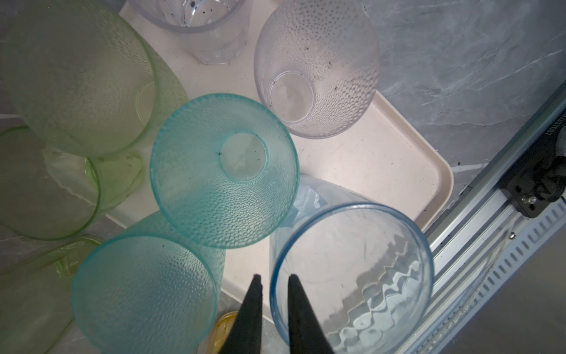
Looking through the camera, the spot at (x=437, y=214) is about 10.3 inches away.
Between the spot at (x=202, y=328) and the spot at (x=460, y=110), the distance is 12.9 inches.
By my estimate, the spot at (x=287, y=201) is 4.4 inches from the camera.
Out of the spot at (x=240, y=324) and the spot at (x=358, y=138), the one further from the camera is the spot at (x=358, y=138).
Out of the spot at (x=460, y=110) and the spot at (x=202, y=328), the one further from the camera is the spot at (x=460, y=110).
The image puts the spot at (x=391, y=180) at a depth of 9.5 inches.
